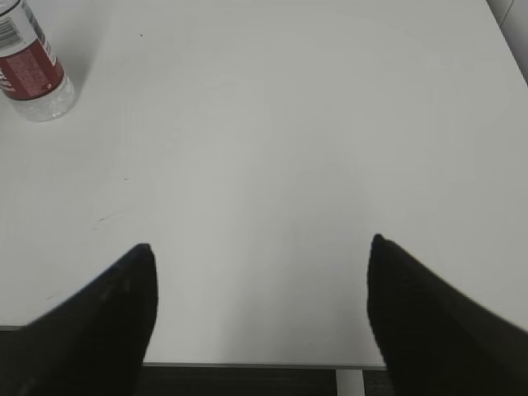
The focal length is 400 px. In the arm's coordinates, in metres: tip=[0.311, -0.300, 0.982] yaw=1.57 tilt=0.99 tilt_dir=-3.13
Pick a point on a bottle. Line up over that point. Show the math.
Bottle: pixel (35, 84)
Going straight down, the gripper lands at: (262, 368)
Error right in the picture ≈ -0.214 m
Error up in the picture ≈ 0.250 m
Picture right, in the arm's axes = (cos(yaw), sin(yaw)) = (cos(1.57), sin(1.57)) = (0.001, 1.000)
Picture up, in the arm's axes = (-sin(yaw), cos(yaw)) = (-1.000, 0.001)
Move = error right × picture right + error up × picture up = -0.214 × (0.001, 1.000) + 0.250 × (-1.000, 0.001) = (-0.250, -0.214) m
Target = tip + move = (0.311, -0.300) + (-0.250, -0.214) = (0.061, -0.514) m
Distance to move = √((-0.250)² + (-0.214)²) = 0.329 m
Lined up before moving (within 0.02 m)? 0.329 ≥ 0.02, so no
